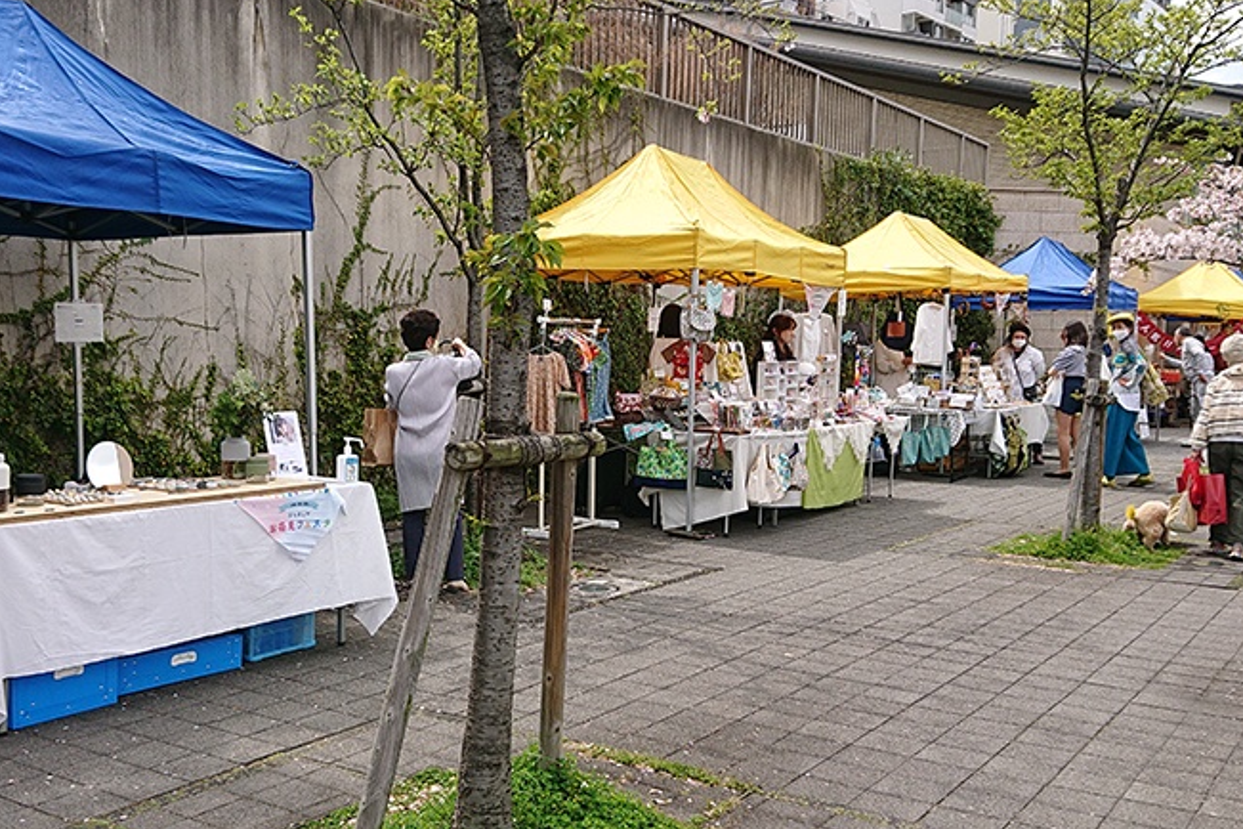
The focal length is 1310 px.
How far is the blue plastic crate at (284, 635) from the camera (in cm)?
668.0
